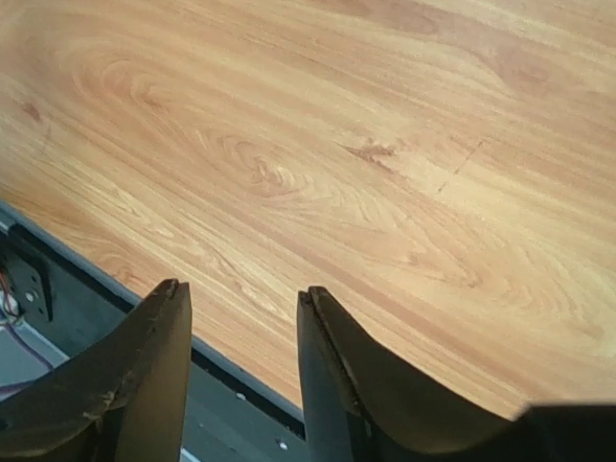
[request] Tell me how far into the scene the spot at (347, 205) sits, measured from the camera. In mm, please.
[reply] 318 mm.
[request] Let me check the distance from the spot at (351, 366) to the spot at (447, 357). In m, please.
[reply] 0.249 m.
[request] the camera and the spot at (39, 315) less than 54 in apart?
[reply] Yes.
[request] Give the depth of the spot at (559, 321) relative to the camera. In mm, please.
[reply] 283 mm.
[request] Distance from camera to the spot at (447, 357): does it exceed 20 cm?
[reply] Yes.
